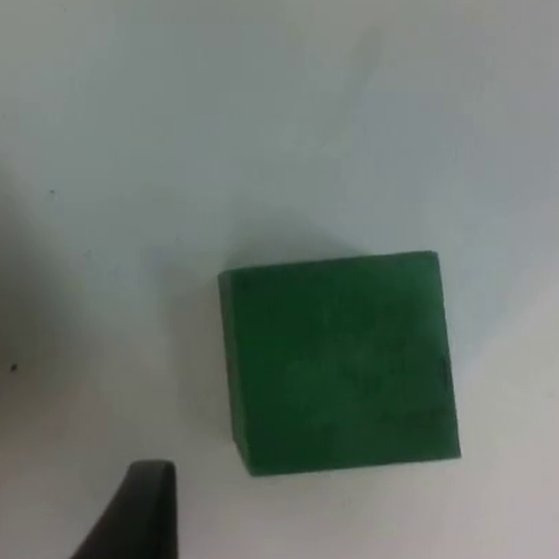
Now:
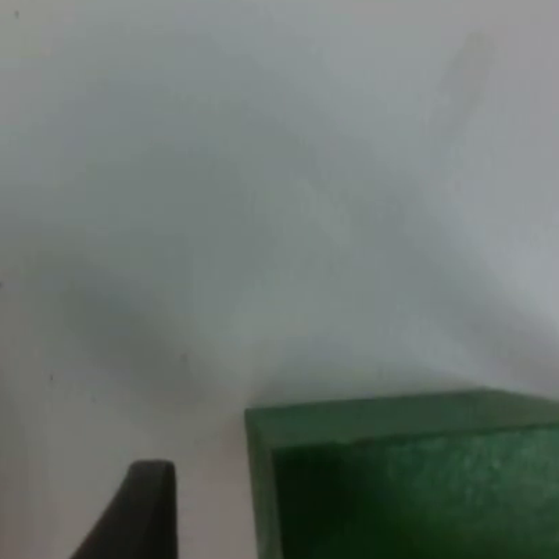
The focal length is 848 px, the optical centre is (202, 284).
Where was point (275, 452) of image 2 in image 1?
[233, 275]
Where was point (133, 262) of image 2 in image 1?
[142, 179]
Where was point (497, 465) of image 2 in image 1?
[363, 281]
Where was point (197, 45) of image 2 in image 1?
[184, 30]
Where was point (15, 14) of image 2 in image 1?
[60, 9]
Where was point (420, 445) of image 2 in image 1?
[318, 270]
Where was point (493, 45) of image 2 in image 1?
[385, 30]
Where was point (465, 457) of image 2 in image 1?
[344, 276]
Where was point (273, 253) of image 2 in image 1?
[237, 172]
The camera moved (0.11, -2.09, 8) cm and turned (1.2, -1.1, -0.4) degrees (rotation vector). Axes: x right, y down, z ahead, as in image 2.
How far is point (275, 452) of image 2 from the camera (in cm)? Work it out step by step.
In image 1: (233, 275)
Lens distortion: small
With the camera's turn undone = (233, 275) rotated by (-1.2, 1.1, 0.4) degrees = (249, 293)
Parallax in y = 293 - 452 = -159 px
Pixels from centre = 293 - 284 = 9 px
Depth = (focal length * move down - pixels from centre * move ahead) / parallax = (848 * (-2.09) - 9 * 8) / (-159) = (-1772.32 - 72) / (-159) = -1844.32 / (-159) = 11.6 cm
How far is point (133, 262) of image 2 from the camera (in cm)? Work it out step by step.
In image 1: (142, 179)
Lens distortion: small
With the camera's turn undone = (142, 179) rotated by (-1.2, 1.1, 0.4) degrees = (159, 197)
Parallax in y = 197 - 262 = -65 px
Pixels from centre = 197 - 284 = -87 px
Depth = (focal length * move down - pixels from centre * move ahead) / parallax = (848 * (-2.09) - (-87) * 8) / (-65) = (-1772.32 - (-696)) / (-65) = -1076.32 / (-65) = 16.6 cm
